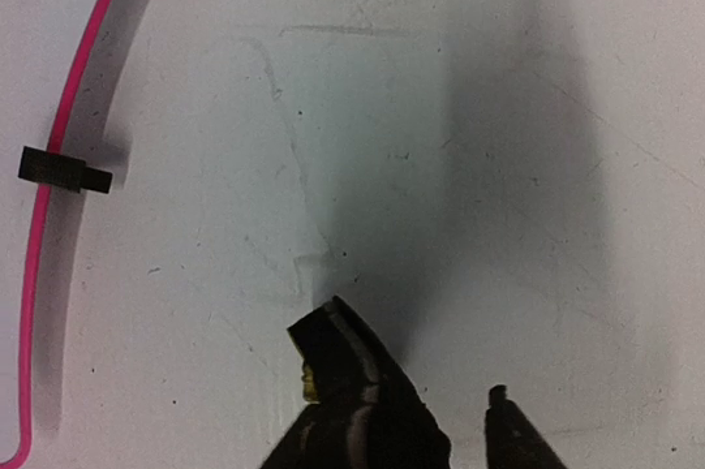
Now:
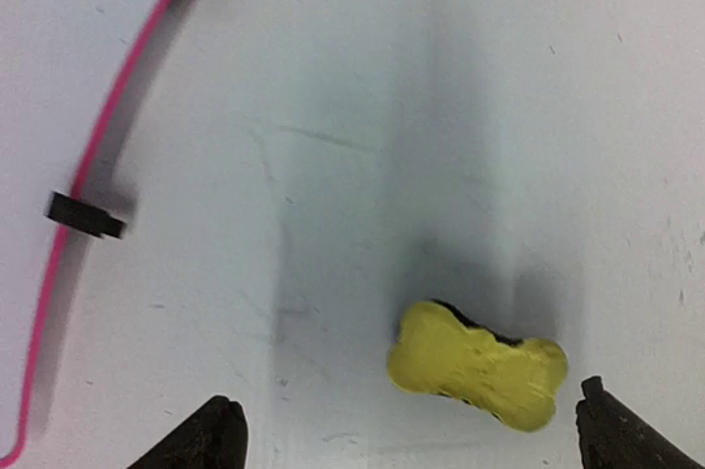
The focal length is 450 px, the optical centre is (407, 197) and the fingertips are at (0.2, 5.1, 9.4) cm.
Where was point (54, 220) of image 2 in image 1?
[29, 180]
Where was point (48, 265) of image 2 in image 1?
[30, 234]
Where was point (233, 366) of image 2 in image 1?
[244, 339]
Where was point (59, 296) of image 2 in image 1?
[58, 269]
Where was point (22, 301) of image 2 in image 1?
[12, 281]
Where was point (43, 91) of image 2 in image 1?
[12, 38]
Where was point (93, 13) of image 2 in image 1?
out of view
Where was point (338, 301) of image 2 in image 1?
[370, 238]
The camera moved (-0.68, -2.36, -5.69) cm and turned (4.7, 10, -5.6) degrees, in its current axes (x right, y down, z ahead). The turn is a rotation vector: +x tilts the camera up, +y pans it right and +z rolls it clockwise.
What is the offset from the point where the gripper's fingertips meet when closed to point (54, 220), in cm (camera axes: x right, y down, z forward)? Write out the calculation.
Same point in image 1: (29, 180)
Lens distortion: too large to triangulate
Depth by eye ≈ 16.3 cm
Right of the camera ≈ -16.3 cm
Down from the camera ≈ 1.0 cm
Offset = (right, down, depth) - fingertips = (-16.3, 1.0, 16.3) - (0.2, 5.1, 9.4) = (-16.5, -4.1, 6.9) cm
If I closed now, would that point be between the fingertips? no
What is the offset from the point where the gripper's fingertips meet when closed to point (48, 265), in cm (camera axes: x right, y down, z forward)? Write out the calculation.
Same point in image 1: (30, 234)
Lens distortion: too large to triangulate
Depth by eye ≈ 17.0 cm
Right of the camera ≈ -17.6 cm
Down from the camera ≈ 3.3 cm
Offset = (right, down, depth) - fingertips = (-17.6, 3.3, 17.0) - (0.2, 5.1, 9.4) = (-17.8, -1.8, 7.6) cm
If I closed now, would that point be between the fingertips? no
